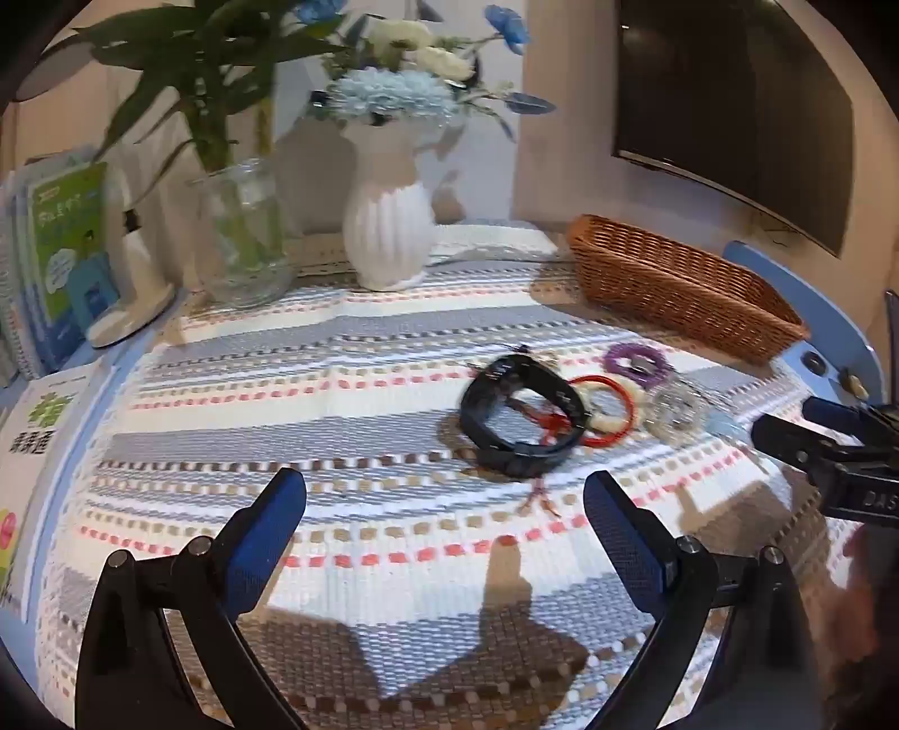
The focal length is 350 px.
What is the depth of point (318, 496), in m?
0.160
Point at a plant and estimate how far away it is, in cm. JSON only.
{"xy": [404, 80], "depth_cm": 20.3}
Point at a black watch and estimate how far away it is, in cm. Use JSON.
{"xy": [513, 373], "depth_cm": 18.9}
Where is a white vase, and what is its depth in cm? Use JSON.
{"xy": [388, 219], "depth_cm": 28.6}
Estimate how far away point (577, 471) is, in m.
0.175
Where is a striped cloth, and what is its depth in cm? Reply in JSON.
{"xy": [426, 597], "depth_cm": 12.3}
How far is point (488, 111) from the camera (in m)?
0.303
